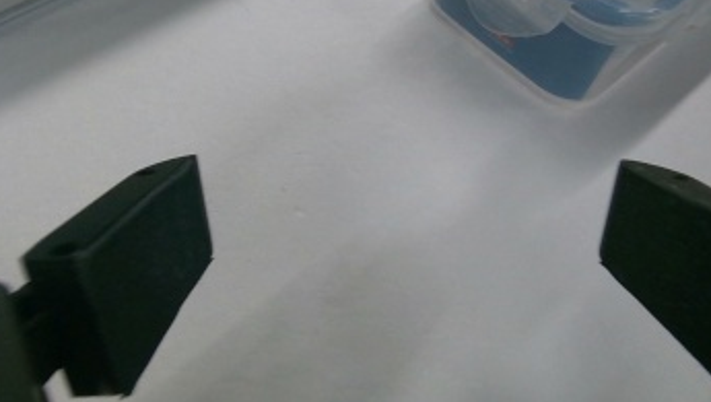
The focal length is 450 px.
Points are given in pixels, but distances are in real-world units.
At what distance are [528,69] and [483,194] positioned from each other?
0.053 m

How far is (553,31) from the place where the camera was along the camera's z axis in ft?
0.460

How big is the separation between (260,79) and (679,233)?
14.4cm

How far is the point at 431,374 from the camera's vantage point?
0.413 feet

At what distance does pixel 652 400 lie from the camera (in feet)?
0.398

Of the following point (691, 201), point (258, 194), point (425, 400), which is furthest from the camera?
point (258, 194)

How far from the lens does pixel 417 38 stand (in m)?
0.179

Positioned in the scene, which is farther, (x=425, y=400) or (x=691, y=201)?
(x=425, y=400)

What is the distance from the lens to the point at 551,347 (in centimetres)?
12.8

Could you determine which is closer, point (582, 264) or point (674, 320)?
point (674, 320)

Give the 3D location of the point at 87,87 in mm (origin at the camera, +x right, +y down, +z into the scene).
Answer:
(-101, -43, 172)

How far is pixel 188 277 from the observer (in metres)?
0.087

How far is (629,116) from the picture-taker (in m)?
0.161

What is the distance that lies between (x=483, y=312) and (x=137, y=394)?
10.0 cm

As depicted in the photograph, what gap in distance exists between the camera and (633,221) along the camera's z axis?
0.082 metres

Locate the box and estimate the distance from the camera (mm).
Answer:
(576, 21), 125 mm

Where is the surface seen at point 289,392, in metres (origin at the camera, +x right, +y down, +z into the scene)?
(-0.018, 0.053, 0.125)

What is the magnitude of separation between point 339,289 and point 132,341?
73 millimetres
